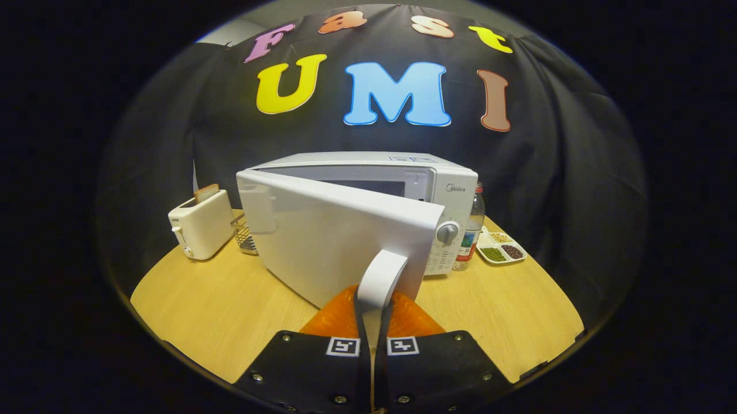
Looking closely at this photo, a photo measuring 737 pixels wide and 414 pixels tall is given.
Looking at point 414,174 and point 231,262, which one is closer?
point 414,174

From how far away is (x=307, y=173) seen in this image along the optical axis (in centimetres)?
26.8

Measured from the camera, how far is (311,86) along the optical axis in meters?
0.491

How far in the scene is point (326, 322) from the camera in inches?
3.42

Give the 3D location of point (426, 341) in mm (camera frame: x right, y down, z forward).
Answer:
(24, 66, 64)

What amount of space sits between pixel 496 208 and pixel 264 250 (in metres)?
0.743

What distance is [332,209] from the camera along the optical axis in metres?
0.143

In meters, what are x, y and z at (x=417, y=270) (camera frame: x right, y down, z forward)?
(0.031, 0.045, 0.124)

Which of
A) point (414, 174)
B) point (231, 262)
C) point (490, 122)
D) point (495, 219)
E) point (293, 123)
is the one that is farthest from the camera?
point (495, 219)

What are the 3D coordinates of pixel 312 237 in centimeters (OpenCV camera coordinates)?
(-5.9, 2.5, 17.3)

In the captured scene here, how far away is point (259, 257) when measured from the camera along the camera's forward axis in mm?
390

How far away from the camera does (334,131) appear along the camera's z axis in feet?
1.846

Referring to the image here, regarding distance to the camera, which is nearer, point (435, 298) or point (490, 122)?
point (435, 298)

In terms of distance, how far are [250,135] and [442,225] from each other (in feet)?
2.511

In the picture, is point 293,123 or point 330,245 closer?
point 330,245

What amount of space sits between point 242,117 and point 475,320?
1027 millimetres

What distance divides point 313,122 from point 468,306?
726 mm

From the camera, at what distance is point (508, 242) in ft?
1.393

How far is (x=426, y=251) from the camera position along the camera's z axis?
0.379 ft

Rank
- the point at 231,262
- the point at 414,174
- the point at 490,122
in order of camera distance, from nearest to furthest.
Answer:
the point at 414,174
the point at 231,262
the point at 490,122

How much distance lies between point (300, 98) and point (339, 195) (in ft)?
2.077

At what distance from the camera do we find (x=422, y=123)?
0.517m

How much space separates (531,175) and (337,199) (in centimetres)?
73.8
